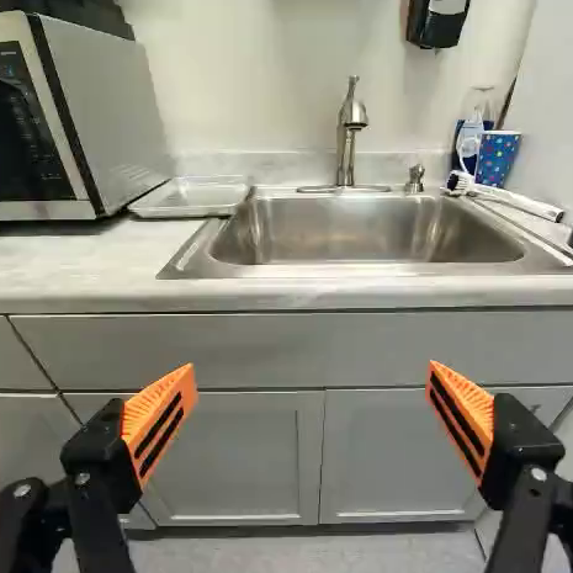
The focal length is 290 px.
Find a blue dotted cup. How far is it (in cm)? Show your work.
Location: (498, 144)
Edge pixels: (480, 154), (514, 160)
Span in the image = √((514 - 480)² + (160 - 154)²) = 35 px
Actual span ≈ 8.1 cm
Distance = focal length × actual span / span in the image = 290 × 8.1 / 35 = 67.1 cm
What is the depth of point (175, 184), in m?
0.815
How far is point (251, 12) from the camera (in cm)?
67.4
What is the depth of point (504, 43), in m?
0.717
